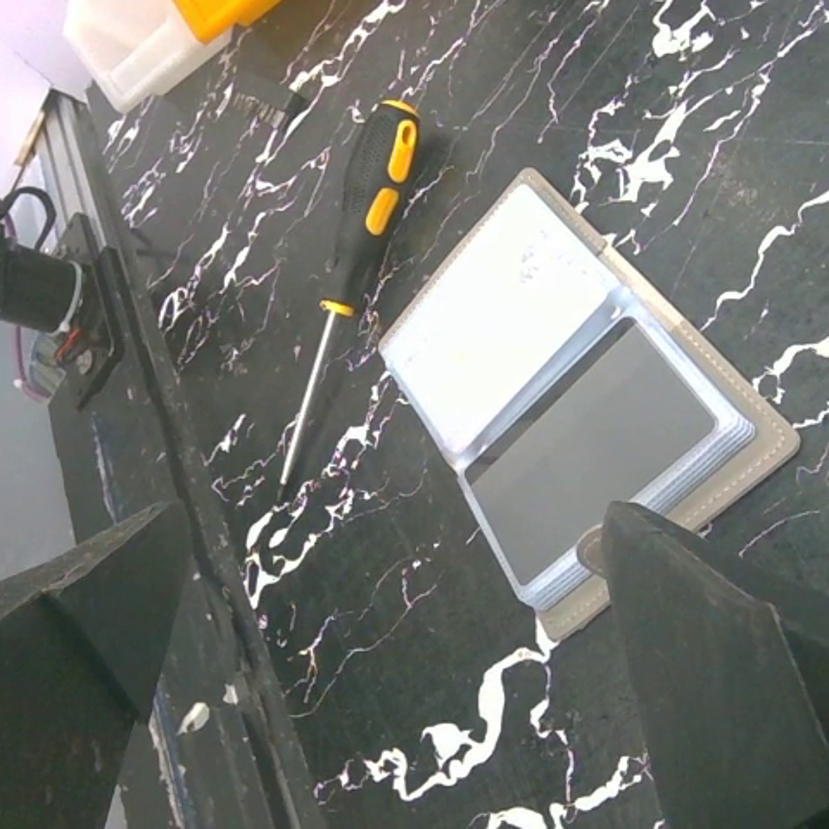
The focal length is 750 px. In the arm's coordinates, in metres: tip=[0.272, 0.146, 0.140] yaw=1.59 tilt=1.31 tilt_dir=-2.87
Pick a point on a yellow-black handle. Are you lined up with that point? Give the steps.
Yellow-black handle: at (384, 156)
Spot straight below the gripper: (664, 577)
Error right in the picture: about -0.096 m
Error up in the picture: about 0.199 m
Picture right, in the arm's axes = (cos(yaw), sin(yaw)) = (cos(1.59), sin(1.59)) = (-0.019, 1.000)
Picture up, in the arm's axes = (-sin(yaw), cos(yaw)) = (-1.000, -0.019)
Move = error right * picture right + error up * picture up = -0.096 * (-0.019, 1.000) + 0.199 * (-1.000, -0.019) = (-0.197, -0.100) m
New position = tip + move = (0.272, 0.146) + (-0.197, -0.100) = (0.075, 0.046) m
Distance to move = sqrt((-0.197)^2 + (-0.100)^2) = 0.221 m
Lined up (within 0.02 m)? 0.221 >= 0.02, so no
